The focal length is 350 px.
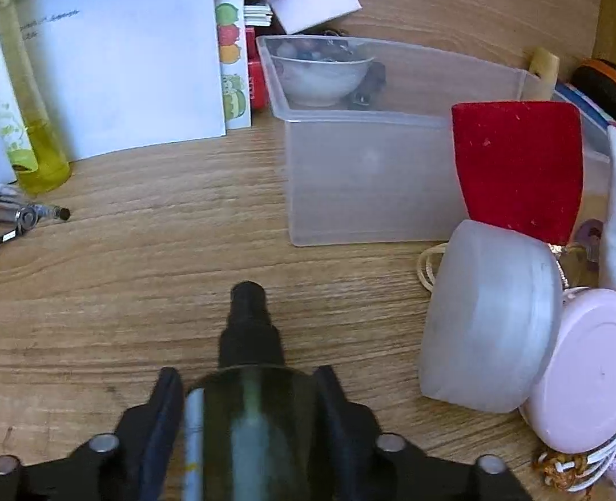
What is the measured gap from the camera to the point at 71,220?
7.18 inches

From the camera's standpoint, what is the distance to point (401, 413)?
12.1cm

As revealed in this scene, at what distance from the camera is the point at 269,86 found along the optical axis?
0.144 meters

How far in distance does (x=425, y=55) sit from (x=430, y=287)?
200mm

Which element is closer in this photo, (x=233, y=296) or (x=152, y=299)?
(x=233, y=296)

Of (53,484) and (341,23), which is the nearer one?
(53,484)

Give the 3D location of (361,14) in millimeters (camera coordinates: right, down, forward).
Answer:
(67, -252, 313)

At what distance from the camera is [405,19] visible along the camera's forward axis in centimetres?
32.2

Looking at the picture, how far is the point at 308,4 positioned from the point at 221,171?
16.7cm

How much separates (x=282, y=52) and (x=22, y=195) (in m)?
0.223

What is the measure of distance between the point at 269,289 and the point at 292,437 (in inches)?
3.27

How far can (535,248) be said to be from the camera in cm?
9.6

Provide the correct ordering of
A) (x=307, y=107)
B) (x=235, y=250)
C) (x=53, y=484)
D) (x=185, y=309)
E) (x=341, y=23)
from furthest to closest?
(x=341, y=23) → (x=307, y=107) → (x=235, y=250) → (x=185, y=309) → (x=53, y=484)

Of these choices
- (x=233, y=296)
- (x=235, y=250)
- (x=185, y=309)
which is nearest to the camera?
(x=233, y=296)

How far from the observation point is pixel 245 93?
24.9cm

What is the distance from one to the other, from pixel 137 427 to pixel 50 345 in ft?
0.287

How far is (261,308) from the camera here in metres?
0.120

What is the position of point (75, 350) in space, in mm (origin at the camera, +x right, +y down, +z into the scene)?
(-100, 42, 124)

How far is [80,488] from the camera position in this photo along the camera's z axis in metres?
0.049

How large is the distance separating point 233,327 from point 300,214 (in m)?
0.067

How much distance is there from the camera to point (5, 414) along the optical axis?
9.6 cm

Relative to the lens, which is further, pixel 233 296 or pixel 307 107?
pixel 307 107

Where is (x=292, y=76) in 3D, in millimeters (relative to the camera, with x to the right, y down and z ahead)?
(-8, -140, 258)
